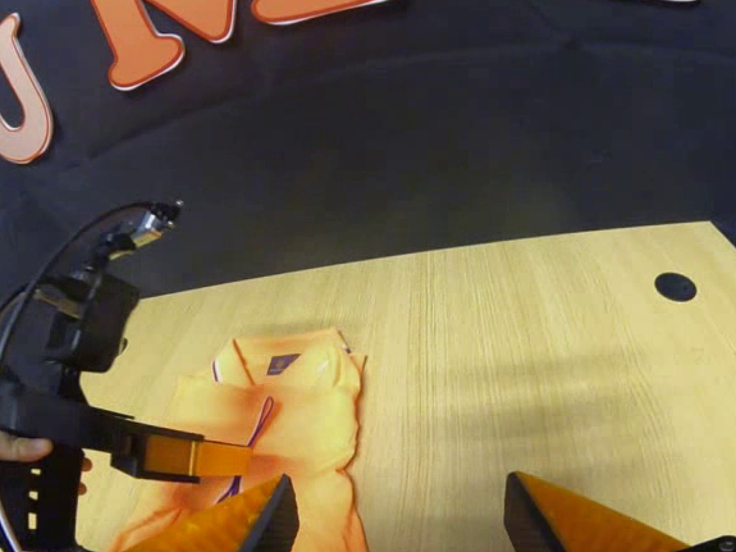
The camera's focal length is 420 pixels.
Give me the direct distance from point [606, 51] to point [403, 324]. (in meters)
0.40

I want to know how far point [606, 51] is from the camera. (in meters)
0.30

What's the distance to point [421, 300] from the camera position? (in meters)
0.48

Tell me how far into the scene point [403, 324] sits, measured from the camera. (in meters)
0.45

